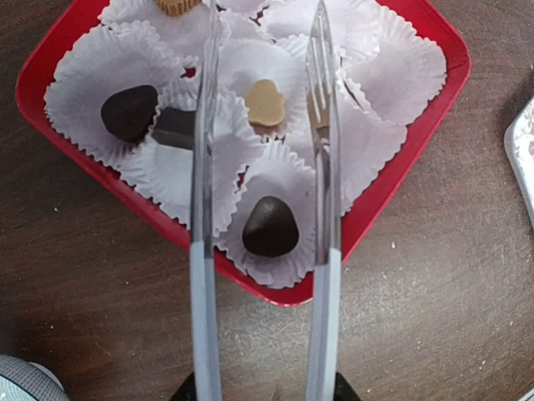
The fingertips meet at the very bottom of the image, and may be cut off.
Looking down the gripper's axis, how far ahead of the tips is the red box near (379, 179)? Give it in cm.
Answer:
9.5 centimetres.
Is the red box near (379, 179) on the left or right of the gripper as seen in the photo?
Answer:
Right.
